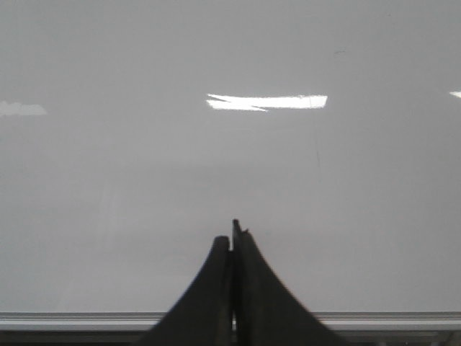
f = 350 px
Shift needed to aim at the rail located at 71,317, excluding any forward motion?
16cm to the left, 20cm down
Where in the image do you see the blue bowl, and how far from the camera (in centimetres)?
I can't see the blue bowl here.
